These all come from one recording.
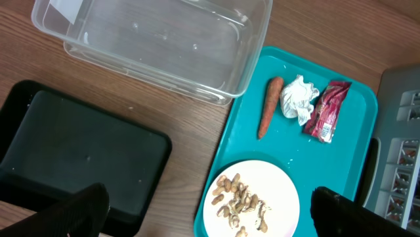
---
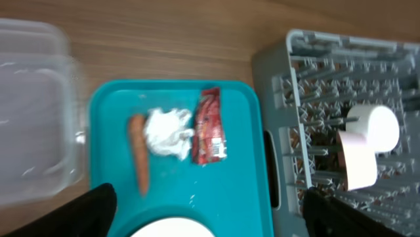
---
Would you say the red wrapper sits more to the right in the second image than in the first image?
no
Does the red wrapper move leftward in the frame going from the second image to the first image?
no
